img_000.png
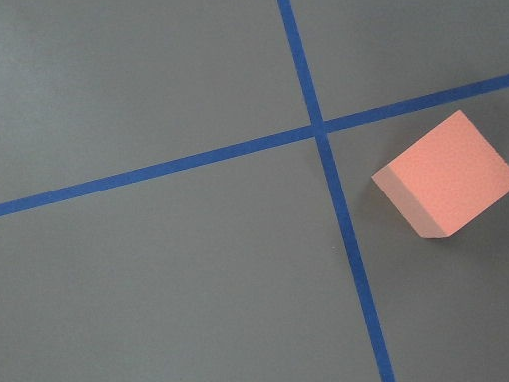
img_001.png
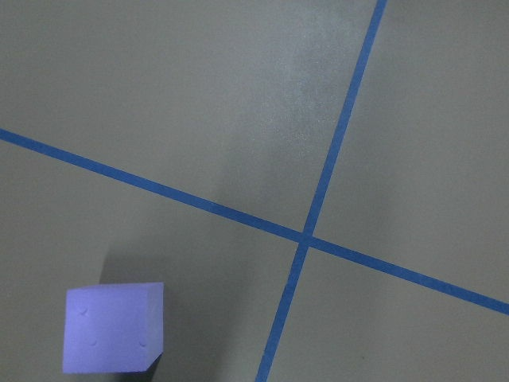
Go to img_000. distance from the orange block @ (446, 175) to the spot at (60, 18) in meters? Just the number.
0.340

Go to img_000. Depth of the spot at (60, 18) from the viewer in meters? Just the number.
0.400

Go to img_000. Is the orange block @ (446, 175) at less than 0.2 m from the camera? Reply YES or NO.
NO

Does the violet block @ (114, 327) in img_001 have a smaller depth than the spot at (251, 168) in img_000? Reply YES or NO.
YES

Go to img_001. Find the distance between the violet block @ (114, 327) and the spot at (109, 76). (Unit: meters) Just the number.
0.247

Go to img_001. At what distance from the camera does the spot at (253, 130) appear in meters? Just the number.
0.372

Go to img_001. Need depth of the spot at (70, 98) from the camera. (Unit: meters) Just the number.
0.372

